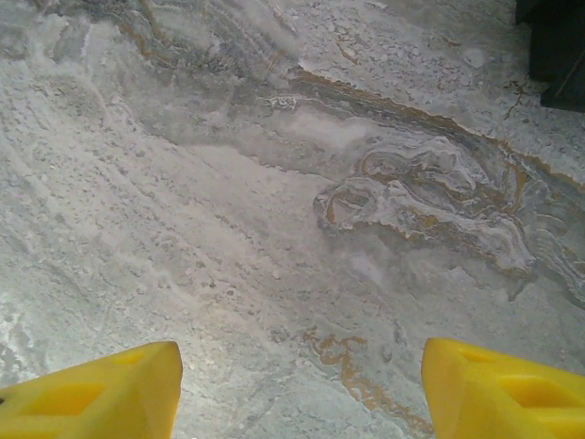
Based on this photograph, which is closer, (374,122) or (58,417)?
(58,417)

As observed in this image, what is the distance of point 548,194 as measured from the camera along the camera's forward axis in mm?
174

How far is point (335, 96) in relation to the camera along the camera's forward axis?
0.564 feet

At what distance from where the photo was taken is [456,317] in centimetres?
16.4

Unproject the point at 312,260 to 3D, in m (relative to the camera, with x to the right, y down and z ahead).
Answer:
(0.009, 0.018, 0.163)

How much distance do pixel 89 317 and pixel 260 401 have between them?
80mm

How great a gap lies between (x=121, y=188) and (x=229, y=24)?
0.090 metres

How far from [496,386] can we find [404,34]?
0.542 feet

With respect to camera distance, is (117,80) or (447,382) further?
(117,80)

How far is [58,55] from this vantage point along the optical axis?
6.50 inches

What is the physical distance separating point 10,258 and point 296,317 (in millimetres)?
123

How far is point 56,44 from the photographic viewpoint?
16.6 cm

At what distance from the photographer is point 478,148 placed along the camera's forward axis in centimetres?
17.4

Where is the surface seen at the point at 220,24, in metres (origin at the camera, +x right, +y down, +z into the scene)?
(-0.033, -0.091, 0.172)

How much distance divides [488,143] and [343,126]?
7.0 centimetres

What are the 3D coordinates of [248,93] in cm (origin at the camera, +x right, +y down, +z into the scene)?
(-2.0, -5.7, 16.9)

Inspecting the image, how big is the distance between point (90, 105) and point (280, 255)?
0.351 feet

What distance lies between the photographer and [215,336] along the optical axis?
156mm

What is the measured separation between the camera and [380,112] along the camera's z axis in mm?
172

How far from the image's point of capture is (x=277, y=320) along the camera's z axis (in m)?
0.159
